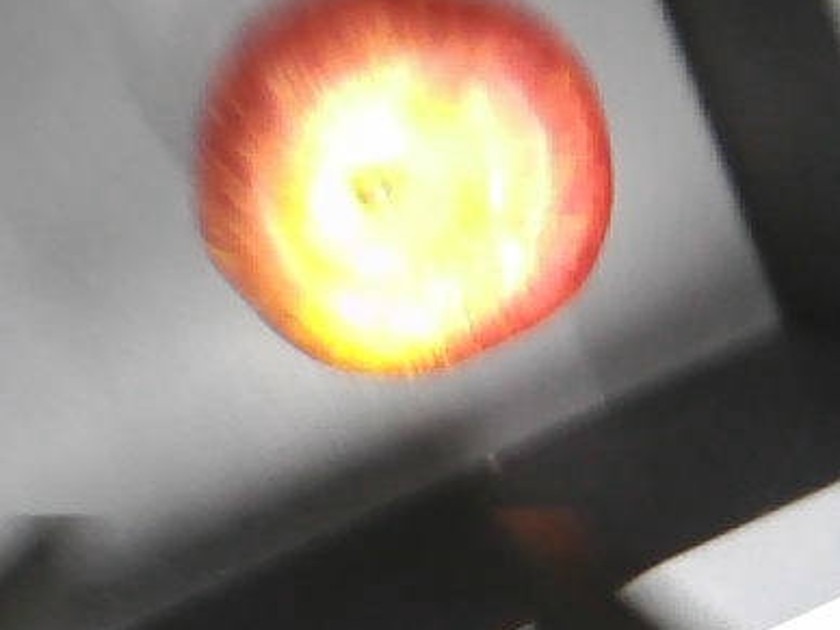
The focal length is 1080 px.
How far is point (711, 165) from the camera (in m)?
0.24
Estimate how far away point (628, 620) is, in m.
0.09
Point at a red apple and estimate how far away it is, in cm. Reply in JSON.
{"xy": [408, 165], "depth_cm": 16.4}
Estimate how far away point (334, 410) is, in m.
0.25
